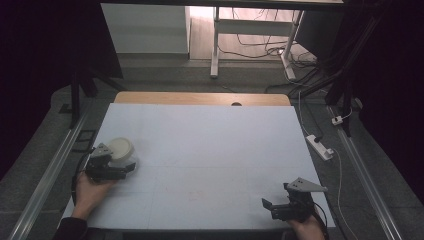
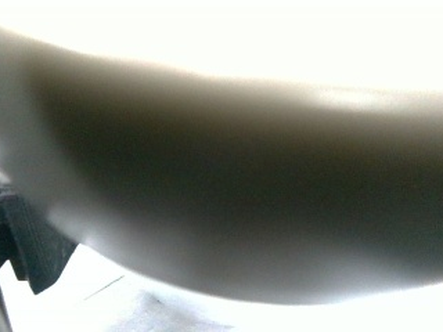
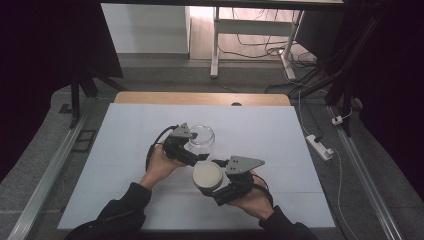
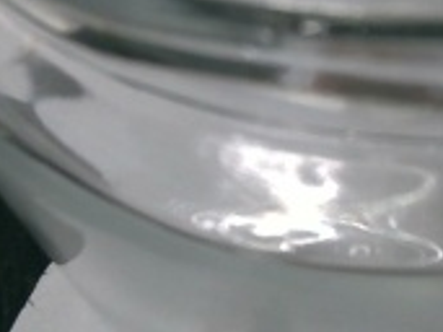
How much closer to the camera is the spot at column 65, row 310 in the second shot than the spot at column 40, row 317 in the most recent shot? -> 3.0 in.
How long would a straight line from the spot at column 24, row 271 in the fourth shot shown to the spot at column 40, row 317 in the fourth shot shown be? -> Approximately 4.0 in.
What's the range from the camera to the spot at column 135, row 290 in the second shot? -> Approximately 4.3 in.
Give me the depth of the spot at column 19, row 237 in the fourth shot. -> Approximately 3.3 in.
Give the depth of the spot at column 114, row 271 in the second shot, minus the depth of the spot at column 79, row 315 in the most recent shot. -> -2.7 in.
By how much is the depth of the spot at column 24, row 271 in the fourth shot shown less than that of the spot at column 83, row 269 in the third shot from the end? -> 1.0 in.
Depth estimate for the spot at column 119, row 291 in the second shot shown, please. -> Approximately 4.3 in.
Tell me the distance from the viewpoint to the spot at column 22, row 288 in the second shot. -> Approximately 4.1 in.
